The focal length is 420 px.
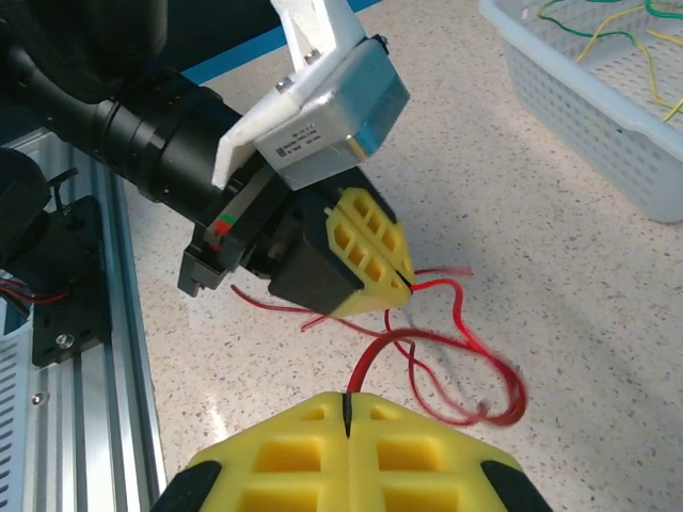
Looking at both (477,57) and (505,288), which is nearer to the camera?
(505,288)

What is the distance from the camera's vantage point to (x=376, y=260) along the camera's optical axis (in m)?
0.197

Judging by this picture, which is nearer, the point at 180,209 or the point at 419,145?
the point at 180,209

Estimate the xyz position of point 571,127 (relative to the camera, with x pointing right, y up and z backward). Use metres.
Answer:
(0.186, 0.108, -0.338)

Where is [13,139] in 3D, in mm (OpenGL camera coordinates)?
(-477, 175, -598)

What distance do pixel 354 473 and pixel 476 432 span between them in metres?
0.236

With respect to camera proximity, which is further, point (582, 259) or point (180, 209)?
point (582, 259)

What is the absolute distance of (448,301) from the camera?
0.320 m

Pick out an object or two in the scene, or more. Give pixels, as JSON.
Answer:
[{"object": "red strand", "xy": [360, 363]}]

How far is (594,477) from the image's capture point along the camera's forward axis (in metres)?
0.240

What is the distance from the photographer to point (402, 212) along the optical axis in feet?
1.233

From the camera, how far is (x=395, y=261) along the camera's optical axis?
0.675ft

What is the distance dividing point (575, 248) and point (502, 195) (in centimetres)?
7.5

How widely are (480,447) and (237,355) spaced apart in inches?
11.44

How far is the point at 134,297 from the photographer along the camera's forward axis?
391mm

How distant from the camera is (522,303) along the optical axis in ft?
1.004

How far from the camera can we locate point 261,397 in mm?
309

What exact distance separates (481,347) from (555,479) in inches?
3.52
